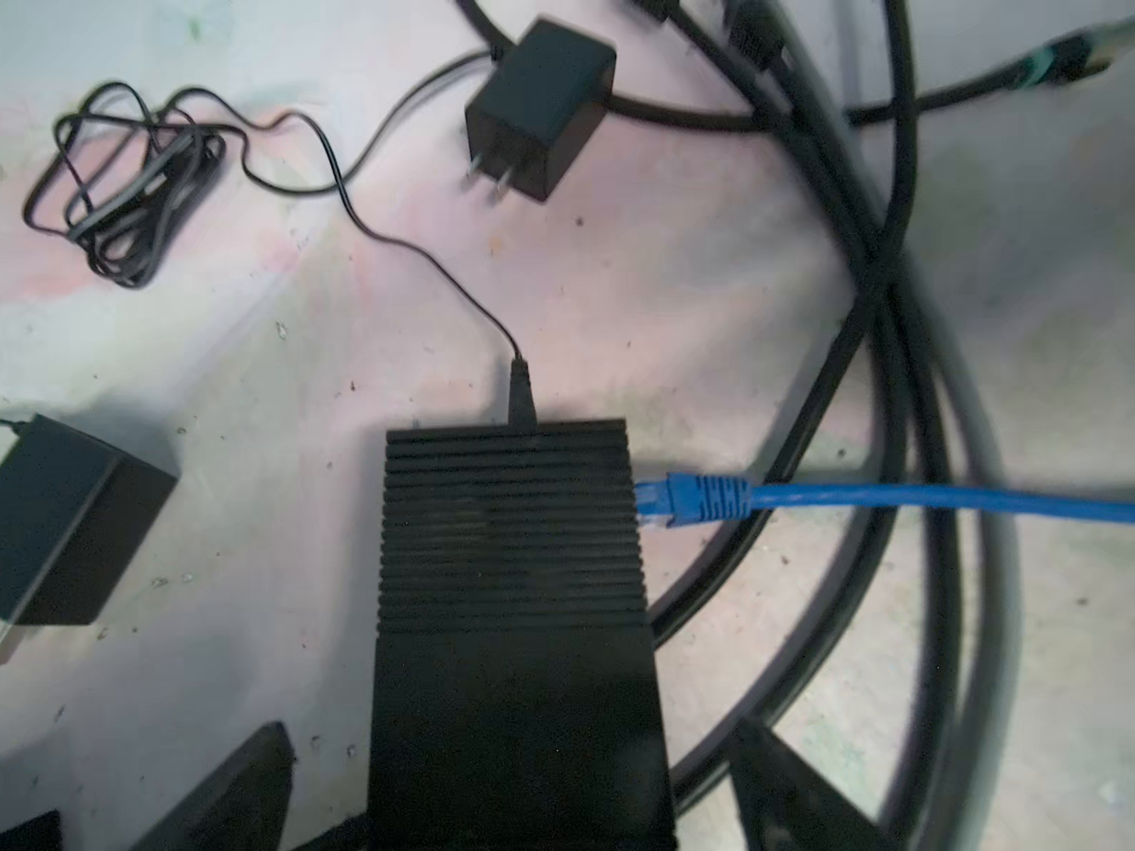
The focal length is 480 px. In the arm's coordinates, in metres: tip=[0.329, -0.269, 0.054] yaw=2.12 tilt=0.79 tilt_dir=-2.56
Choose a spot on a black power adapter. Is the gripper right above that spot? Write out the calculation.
Black power adapter: pixel (535, 110)
Where the gripper would land: (502, 730)
Error right in the image ≈ 0.011 m
Error up in the image ≈ 0.179 m
Image right, in the arm's axes = (cos(yaw), sin(yaw)) = (cos(2.12), sin(2.12)) = (-0.522, 0.853)
Image up, in the arm's axes = (-sin(yaw), cos(yaw)) = (-0.853, -0.522)
Move = error right × image right + error up × image up = 0.011 × (-0.522, 0.853) + 0.179 × (-0.853, -0.522) = (-0.158, -0.084) m
Target = tip + move = (0.329, -0.269) + (-0.158, -0.084) = (0.171, -0.353) m
Length of the move = √((-0.158)² + (-0.084)²) = 0.179 m
Lined up (within 0.02 m)? 0.179 ≥ 0.02, so no
